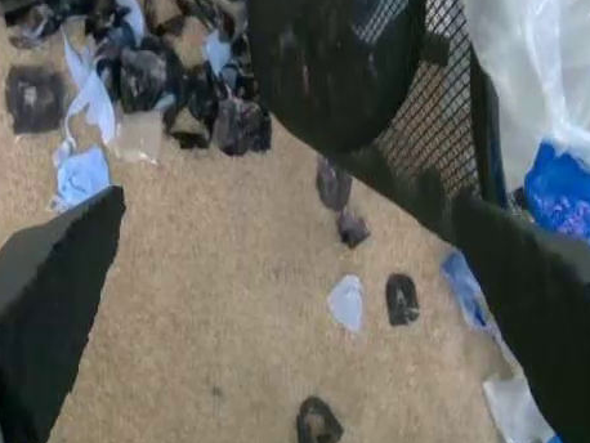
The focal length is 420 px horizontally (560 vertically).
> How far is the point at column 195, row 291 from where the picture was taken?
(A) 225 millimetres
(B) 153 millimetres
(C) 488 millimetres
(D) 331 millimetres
C
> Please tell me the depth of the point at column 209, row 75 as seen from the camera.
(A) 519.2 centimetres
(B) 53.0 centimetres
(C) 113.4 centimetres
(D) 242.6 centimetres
B
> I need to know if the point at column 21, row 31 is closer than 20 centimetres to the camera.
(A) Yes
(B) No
B
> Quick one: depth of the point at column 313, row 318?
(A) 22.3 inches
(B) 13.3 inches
A
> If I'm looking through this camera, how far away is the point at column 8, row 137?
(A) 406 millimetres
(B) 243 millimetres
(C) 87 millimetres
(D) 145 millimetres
A
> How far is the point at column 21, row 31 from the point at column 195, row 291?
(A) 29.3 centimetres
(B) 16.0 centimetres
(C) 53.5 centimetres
A
